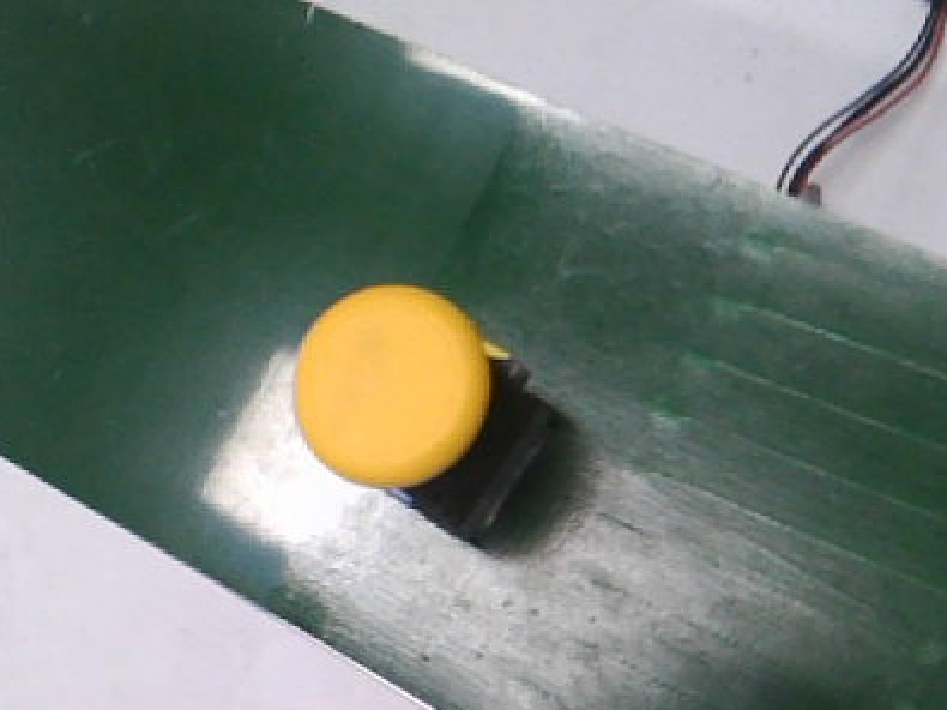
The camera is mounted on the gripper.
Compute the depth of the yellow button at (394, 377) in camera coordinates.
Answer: 21.1 centimetres.
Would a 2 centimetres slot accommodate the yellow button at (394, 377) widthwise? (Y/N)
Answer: N.
